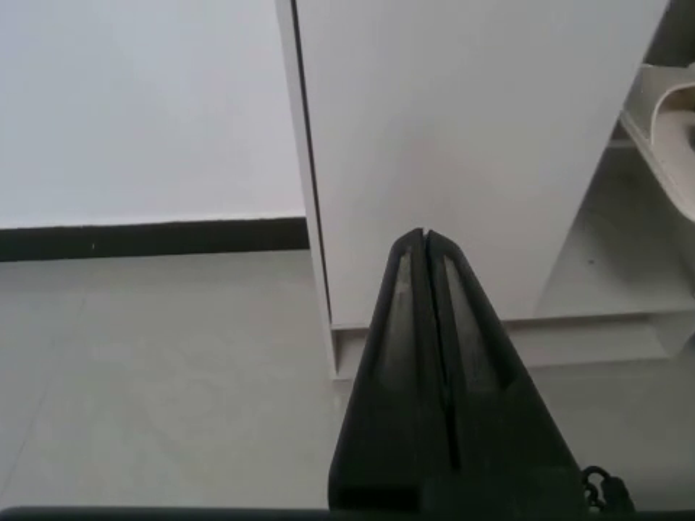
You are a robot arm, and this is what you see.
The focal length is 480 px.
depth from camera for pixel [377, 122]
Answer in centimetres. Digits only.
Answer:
26.9
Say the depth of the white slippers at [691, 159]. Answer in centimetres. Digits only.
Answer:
28.6
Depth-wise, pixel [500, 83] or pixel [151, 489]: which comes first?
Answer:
pixel [500, 83]
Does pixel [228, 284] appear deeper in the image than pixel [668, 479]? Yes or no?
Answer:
yes
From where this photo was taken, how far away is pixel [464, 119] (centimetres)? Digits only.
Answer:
26.9
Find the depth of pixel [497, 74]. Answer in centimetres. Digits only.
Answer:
25.0
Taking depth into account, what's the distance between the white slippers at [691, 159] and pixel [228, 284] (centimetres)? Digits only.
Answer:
48.8
